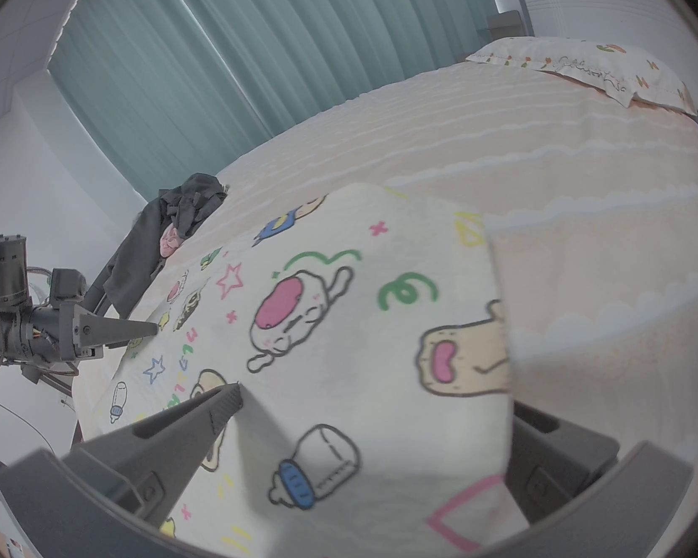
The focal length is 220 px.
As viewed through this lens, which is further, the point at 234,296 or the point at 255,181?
the point at 255,181

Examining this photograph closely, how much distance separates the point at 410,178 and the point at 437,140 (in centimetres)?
8.9

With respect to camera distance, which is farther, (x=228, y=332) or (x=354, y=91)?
(x=354, y=91)

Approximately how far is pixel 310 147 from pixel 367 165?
0.927ft

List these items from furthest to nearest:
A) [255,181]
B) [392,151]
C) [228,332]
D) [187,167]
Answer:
[187,167] → [255,181] → [392,151] → [228,332]

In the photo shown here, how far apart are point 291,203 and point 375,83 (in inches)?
53.01

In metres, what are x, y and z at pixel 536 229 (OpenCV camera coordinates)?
(0.113, -0.029, 0.106)

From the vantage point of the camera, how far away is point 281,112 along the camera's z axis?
118.8cm

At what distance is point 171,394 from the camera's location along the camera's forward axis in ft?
0.34

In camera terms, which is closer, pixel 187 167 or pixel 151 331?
pixel 151 331

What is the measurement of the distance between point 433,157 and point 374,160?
7.7 cm

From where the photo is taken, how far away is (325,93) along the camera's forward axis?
1092mm

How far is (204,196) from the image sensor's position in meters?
0.50

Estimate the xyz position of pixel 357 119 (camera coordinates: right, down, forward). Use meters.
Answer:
(0.025, -0.400, 0.471)

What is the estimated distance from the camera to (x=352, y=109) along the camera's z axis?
622 mm

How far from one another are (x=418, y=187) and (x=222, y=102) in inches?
68.06

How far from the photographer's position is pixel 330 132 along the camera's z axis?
47.7 centimetres

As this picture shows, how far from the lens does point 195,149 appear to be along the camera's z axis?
53.44 inches

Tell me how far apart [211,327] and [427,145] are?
0.27 metres

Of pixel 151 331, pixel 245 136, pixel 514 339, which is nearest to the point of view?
pixel 514 339

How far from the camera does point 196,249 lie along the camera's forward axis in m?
0.35

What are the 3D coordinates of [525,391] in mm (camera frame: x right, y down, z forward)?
(71, 45, 67)

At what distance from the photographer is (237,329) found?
10.0cm
